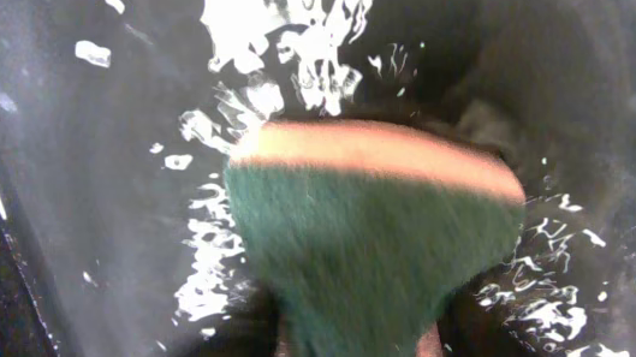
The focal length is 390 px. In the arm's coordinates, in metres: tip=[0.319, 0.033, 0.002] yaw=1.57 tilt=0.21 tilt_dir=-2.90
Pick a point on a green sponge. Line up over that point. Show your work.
Green sponge: pixel (376, 231)
Spot straight below the gripper: (359, 287)
Error right in the picture ≈ 0.004 m
Error up in the picture ≈ 0.021 m
Picture right, in the arm's axes = (cos(yaw), sin(yaw)) = (cos(1.57), sin(1.57)) = (0.001, 1.000)
Picture up, in the arm's axes = (-sin(yaw), cos(yaw)) = (-1.000, 0.001)
Move = error right · picture right + error up · picture up = 0.004 · (0.001, 1.000) + 0.021 · (-1.000, 0.001) = (-0.021, 0.004) m
New position = tip + move = (0.319, 0.033) + (-0.021, 0.004) = (0.298, 0.037) m
Length of the move = √((-0.021)² + 0.004²) = 0.021 m
Lined up before moving (within 0.02 m)? 0.021 ≥ 0.02, so no
